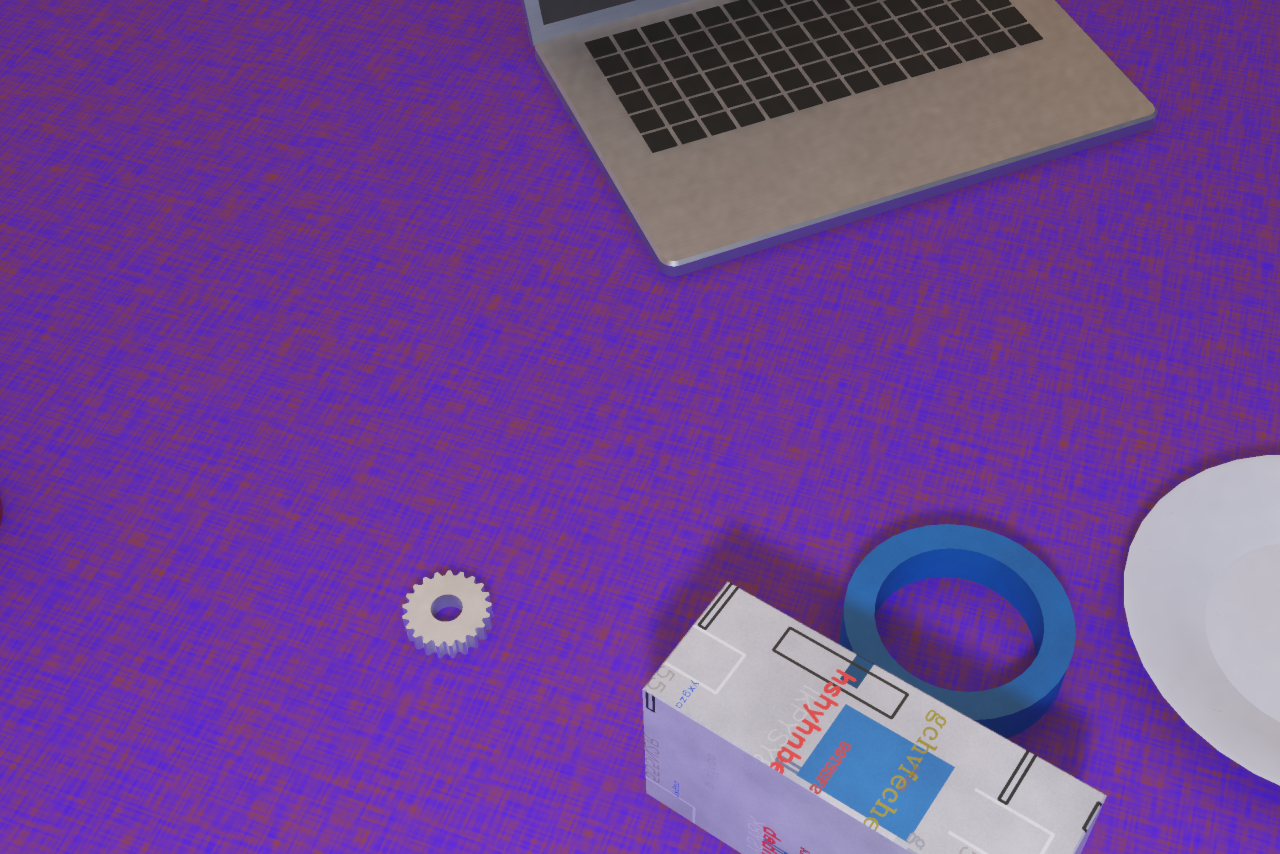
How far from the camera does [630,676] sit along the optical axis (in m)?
0.747

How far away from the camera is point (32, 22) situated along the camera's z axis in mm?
1061

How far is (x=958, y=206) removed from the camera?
93.6 cm

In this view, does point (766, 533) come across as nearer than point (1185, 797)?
No

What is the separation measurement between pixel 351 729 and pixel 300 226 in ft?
1.086

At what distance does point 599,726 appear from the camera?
731 mm

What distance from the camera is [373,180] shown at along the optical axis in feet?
3.149

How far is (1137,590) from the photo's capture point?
74.8 centimetres

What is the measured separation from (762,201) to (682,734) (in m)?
0.379

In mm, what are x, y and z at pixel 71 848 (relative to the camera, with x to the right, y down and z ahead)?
(-245, 181, 699)

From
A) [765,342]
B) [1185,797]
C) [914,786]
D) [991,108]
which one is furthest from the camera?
[991,108]

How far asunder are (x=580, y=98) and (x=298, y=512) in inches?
12.89

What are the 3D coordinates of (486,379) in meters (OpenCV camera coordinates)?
(-0.081, -0.025, 0.861)

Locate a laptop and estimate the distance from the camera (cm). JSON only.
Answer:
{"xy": [817, 107], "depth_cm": 97.5}

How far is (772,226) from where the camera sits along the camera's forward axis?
912mm

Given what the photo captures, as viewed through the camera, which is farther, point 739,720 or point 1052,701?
point 1052,701

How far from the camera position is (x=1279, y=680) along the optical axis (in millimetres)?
734

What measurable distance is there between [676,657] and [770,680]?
0.126ft
